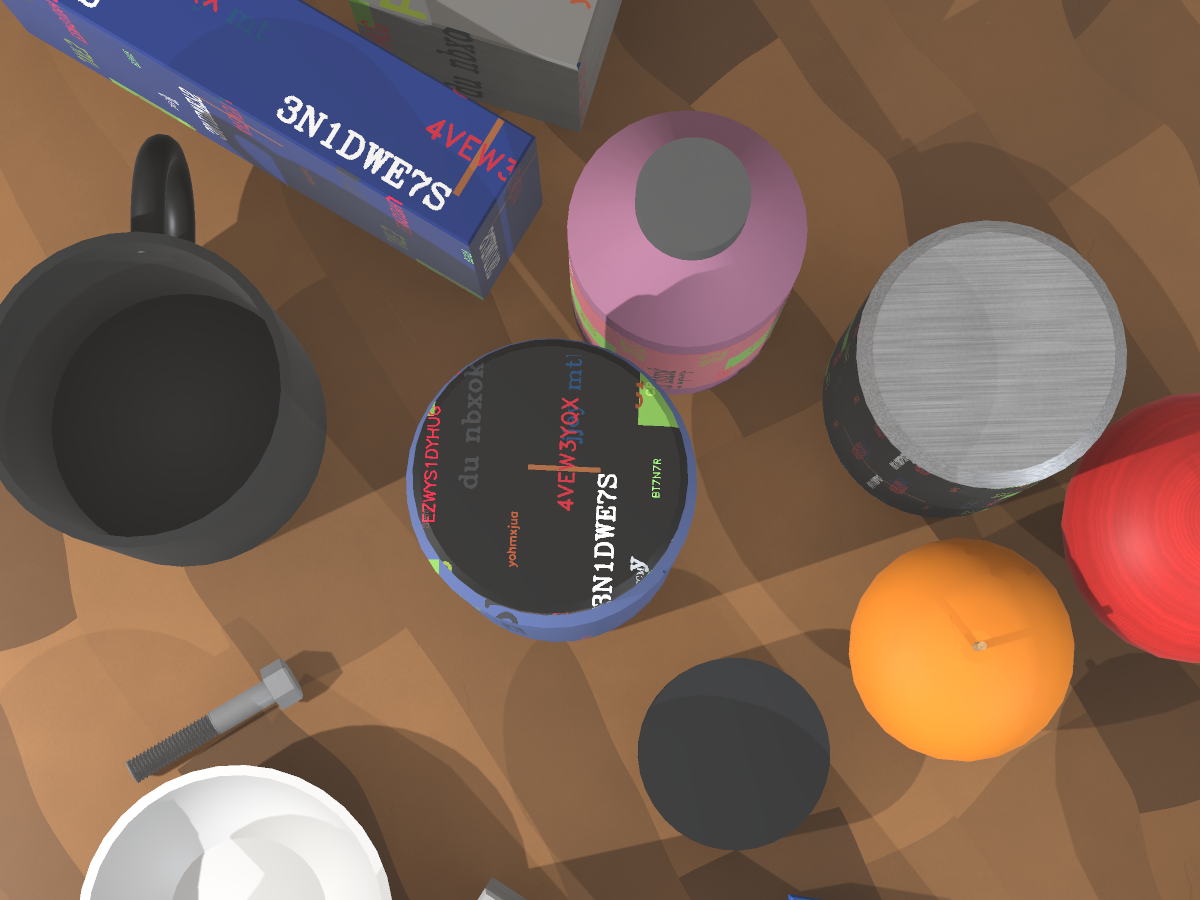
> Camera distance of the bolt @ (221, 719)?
Roughly 75.4 centimeters from the viewpoint.
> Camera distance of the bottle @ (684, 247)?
Roughly 63.1 centimeters from the viewpoint.
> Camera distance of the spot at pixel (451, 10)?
Roughly 70.8 centimeters from the viewpoint.
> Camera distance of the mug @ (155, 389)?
Roughly 77.1 centimeters from the viewpoint.
